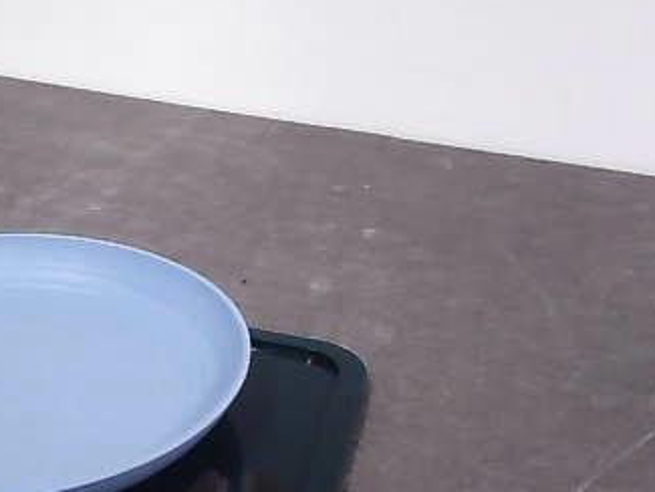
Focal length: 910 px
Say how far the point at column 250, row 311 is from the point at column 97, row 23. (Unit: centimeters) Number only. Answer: 39.6
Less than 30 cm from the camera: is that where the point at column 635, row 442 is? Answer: no
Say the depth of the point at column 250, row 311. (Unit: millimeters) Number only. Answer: 460
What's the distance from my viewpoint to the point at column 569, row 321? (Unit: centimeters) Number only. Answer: 49.4
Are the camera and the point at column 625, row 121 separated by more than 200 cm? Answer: no
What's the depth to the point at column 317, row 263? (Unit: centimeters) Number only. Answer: 52.2
